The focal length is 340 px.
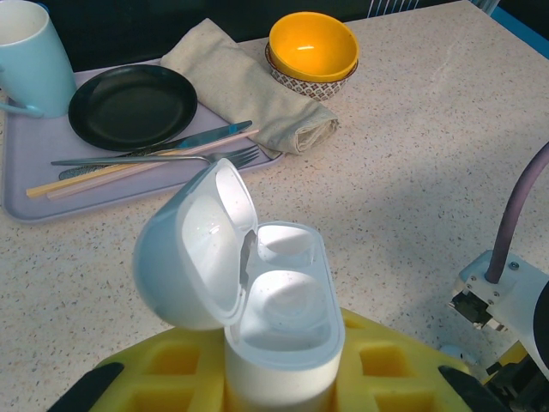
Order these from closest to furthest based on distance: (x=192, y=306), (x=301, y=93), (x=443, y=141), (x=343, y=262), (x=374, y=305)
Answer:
1. (x=192, y=306)
2. (x=374, y=305)
3. (x=343, y=262)
4. (x=301, y=93)
5. (x=443, y=141)

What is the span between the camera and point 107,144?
371 mm

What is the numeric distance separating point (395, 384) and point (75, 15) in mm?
513

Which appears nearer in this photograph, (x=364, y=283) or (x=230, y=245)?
(x=230, y=245)

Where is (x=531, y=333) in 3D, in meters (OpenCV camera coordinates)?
(0.149, 0.074, 0.192)

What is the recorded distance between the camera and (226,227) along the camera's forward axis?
77 millimetres

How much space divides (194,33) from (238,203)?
1.453 ft

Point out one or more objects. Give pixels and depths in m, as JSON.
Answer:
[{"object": "glossy white plastic charging case", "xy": [283, 300], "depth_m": 0.071}]

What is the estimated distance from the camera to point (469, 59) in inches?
21.62

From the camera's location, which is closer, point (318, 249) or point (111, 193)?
point (318, 249)

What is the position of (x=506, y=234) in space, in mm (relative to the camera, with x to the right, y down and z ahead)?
(126, 16, 179)

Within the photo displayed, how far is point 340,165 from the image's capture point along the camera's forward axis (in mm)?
407

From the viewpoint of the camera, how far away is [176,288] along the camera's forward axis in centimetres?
5.8

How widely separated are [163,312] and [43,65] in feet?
1.32

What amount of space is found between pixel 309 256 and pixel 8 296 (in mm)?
335

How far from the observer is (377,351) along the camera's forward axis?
0.07 metres

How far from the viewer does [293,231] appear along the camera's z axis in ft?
0.30

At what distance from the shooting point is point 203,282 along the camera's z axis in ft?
0.20
